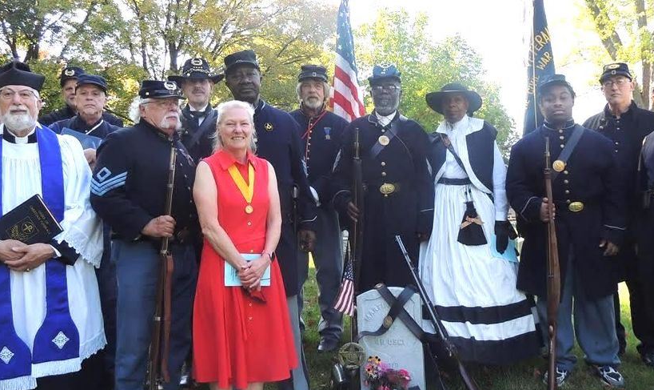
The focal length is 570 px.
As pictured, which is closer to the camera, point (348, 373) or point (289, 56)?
point (348, 373)

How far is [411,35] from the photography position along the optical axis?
111ft

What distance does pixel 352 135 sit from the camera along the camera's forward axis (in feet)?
16.6

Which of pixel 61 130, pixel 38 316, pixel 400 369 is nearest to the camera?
pixel 38 316

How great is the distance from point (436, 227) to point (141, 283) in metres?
2.45

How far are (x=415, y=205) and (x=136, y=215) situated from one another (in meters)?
2.33

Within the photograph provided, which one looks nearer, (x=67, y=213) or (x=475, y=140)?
(x=67, y=213)

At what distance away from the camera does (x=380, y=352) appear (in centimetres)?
438

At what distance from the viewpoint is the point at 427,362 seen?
15.9 feet

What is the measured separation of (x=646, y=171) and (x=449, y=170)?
159 cm

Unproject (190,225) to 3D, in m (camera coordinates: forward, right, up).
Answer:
(3.97, -0.93, -0.21)

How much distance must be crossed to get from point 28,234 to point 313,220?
2.08m

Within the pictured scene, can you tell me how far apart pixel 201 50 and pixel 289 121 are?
15.5 meters

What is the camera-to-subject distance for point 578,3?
15.4 m

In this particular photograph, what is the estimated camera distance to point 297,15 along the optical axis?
68.9ft

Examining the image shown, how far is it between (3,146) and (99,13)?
16226 millimetres

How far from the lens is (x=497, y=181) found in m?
5.02

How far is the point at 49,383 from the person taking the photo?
145 inches

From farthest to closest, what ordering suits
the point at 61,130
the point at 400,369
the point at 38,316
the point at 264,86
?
1. the point at 264,86
2. the point at 61,130
3. the point at 400,369
4. the point at 38,316

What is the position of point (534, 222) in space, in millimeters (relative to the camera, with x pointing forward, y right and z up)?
(4772, 1770, -231)

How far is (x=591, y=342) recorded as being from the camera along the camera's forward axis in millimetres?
4780

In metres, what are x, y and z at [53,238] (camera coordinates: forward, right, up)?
(3.71, -1.72, -0.28)

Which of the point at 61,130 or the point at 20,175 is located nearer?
the point at 20,175
